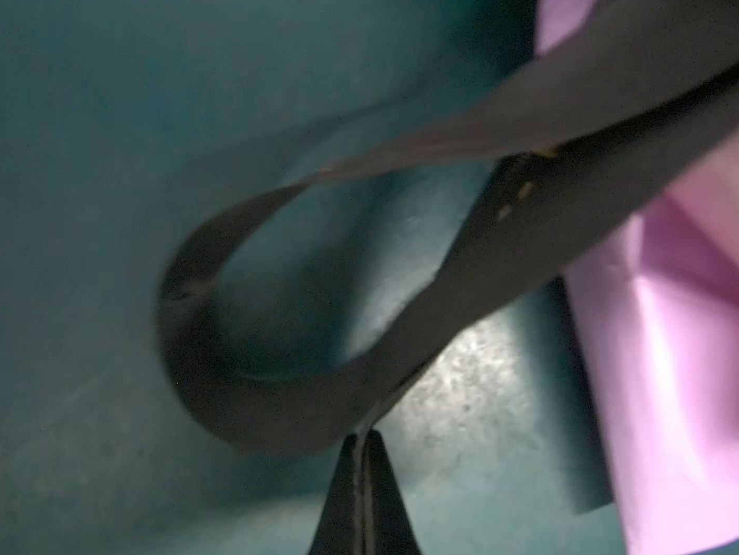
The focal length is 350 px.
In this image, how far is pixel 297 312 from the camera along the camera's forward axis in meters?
0.110

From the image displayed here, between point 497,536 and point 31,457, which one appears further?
point 497,536

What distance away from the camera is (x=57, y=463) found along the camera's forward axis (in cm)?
10.3

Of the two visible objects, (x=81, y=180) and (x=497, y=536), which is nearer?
(x=81, y=180)

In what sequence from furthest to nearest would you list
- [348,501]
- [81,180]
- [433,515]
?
[433,515] → [81,180] → [348,501]

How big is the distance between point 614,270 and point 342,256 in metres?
0.073

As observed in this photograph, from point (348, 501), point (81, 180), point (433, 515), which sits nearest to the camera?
point (348, 501)

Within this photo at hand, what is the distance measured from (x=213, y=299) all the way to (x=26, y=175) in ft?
0.197

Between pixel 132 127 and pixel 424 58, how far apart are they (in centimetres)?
9.0

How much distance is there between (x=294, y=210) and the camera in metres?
0.107

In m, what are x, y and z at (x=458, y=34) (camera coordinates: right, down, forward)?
(0.028, -0.072, 0.109)

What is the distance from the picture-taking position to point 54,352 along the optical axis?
10.0 centimetres

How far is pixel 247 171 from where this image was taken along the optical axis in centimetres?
10.4

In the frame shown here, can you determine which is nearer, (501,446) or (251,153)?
(251,153)

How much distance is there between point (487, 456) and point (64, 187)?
0.503ft

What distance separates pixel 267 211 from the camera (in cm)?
10.5

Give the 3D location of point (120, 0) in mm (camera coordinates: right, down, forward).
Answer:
(-71, -73, 94)

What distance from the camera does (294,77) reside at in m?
0.103

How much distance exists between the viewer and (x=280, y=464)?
0.113 meters

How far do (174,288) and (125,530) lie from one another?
0.071 meters

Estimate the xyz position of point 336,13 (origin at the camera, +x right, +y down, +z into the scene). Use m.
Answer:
(-0.010, -0.075, 0.103)

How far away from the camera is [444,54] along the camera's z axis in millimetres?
109

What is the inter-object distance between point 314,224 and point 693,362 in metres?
0.106
